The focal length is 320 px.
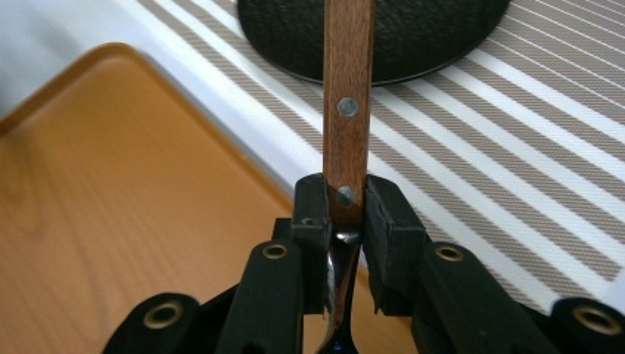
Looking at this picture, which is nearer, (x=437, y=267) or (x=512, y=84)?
(x=437, y=267)

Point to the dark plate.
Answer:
[376,37]

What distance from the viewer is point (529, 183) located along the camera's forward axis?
7.62 inches

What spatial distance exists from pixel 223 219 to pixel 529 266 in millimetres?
184

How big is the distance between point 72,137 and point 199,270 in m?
0.16

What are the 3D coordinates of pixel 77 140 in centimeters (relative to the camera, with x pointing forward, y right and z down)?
(25.7, -18.9, -2.9)

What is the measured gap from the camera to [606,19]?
228mm

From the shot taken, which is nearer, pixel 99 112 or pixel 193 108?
pixel 193 108

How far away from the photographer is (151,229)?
0.711ft

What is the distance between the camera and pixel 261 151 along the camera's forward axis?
230 mm

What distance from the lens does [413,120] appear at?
0.725ft

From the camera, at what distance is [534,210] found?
0.19m

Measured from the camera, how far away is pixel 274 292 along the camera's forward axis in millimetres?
56

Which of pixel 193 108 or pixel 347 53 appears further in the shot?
pixel 193 108

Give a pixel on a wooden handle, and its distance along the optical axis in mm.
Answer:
(347, 89), 83 mm

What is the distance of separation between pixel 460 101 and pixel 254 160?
5.89 inches

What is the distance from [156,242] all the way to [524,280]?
0.22m

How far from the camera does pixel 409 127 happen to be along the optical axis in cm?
21.9

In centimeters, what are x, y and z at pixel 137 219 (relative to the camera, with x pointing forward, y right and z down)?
(22.2, -12.1, 2.9)
